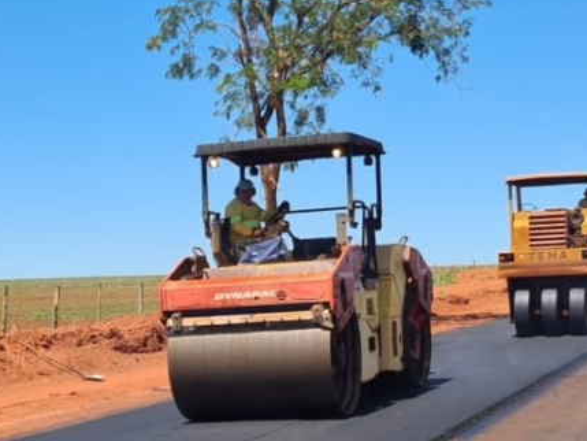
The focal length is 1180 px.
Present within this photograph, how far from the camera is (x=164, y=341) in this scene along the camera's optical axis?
2307cm

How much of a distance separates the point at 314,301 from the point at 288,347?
49cm

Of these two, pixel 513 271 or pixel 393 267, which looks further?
pixel 513 271

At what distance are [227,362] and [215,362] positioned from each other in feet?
0.41

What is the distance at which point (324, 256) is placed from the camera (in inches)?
472

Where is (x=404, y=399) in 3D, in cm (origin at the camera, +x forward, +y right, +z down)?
(1274, 120, 193)

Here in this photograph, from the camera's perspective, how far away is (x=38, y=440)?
35.4ft

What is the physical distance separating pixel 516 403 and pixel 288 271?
9.20 feet

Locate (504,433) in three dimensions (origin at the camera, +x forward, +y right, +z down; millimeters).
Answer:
(10048, 1790, 1808)

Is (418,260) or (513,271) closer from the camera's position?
(418,260)

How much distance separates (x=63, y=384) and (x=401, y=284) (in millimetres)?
6734

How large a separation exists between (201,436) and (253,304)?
1.28 metres

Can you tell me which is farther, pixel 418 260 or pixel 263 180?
pixel 263 180

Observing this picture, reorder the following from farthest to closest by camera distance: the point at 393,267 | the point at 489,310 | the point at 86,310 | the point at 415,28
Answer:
the point at 86,310 > the point at 489,310 > the point at 415,28 > the point at 393,267

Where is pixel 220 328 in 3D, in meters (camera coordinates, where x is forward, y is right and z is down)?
(10.92, -0.67, 1.00)

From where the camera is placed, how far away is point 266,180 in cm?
2432

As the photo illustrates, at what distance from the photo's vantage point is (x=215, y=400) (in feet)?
36.2

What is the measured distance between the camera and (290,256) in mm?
12197

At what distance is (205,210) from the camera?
1233cm

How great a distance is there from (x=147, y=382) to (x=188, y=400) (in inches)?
228

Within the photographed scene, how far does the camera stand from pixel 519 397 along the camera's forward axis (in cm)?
1258

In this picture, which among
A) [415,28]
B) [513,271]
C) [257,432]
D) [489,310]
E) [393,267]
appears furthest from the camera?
[489,310]

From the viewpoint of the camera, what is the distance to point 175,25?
28245 mm
